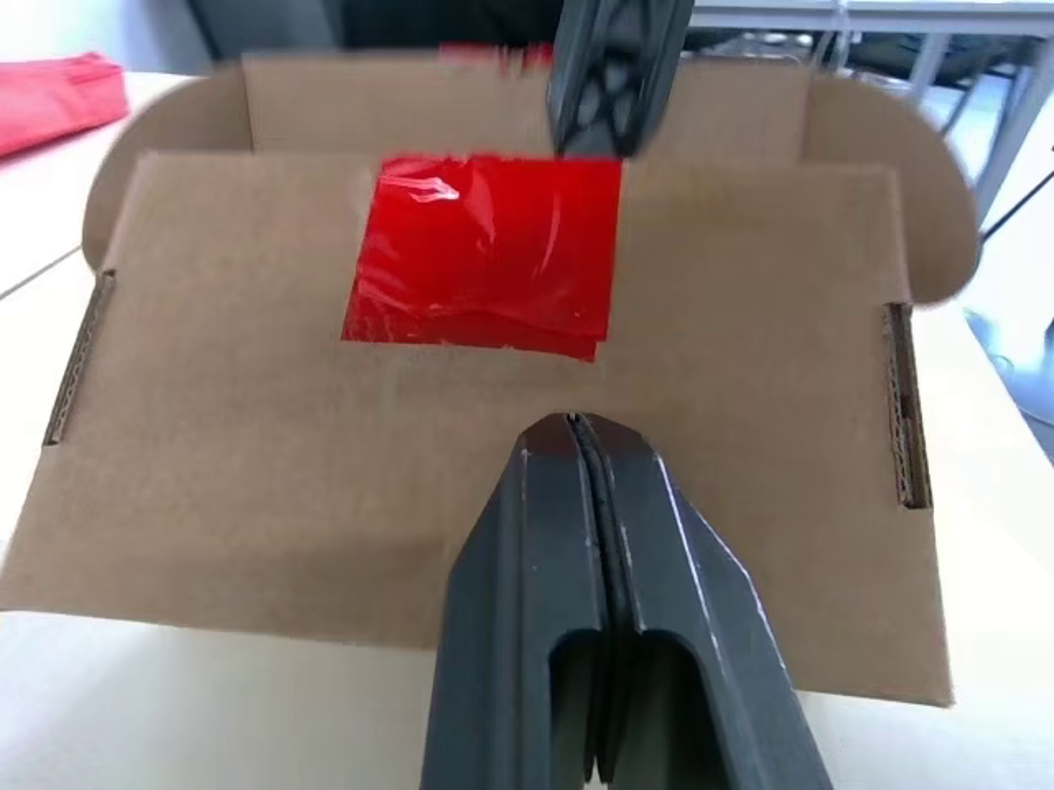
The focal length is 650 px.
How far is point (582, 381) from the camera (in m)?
0.10
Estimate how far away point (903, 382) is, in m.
0.10
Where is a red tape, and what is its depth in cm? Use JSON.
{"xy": [488, 250], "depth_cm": 11.2}
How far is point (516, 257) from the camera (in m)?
0.11
